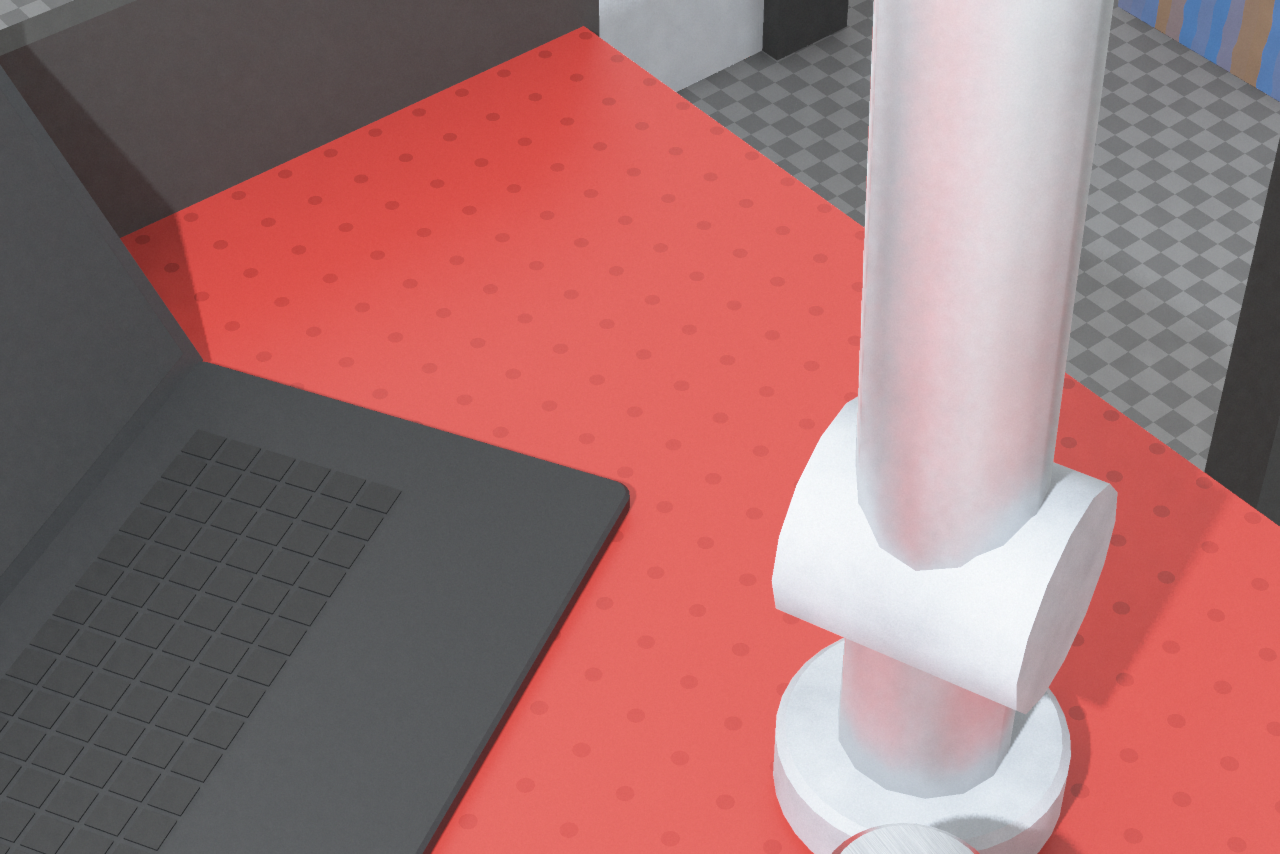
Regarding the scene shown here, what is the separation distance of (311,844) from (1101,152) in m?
2.068

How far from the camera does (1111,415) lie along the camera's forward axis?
1188 millimetres

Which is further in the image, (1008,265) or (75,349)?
(75,349)

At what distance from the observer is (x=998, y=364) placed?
31.45 inches

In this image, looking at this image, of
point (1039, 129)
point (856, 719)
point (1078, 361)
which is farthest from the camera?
point (1078, 361)

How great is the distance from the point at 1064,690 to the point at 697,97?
196.8cm

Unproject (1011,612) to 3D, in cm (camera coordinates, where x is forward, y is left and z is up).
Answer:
(86.8, -13.5, -6.7)

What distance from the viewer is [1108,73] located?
2.987m

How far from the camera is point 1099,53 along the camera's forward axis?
2.379 feet

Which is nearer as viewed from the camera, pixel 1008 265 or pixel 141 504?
pixel 1008 265

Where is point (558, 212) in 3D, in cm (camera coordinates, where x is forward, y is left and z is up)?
(130.6, 4.5, 11.7)

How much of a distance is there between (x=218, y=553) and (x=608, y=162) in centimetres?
35.9

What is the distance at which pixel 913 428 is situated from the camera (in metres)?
0.829

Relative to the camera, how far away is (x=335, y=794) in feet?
3.299

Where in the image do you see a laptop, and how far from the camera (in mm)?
(241,573), 1097 mm

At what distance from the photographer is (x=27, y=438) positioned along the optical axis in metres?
1.106

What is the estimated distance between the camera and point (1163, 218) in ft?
9.115
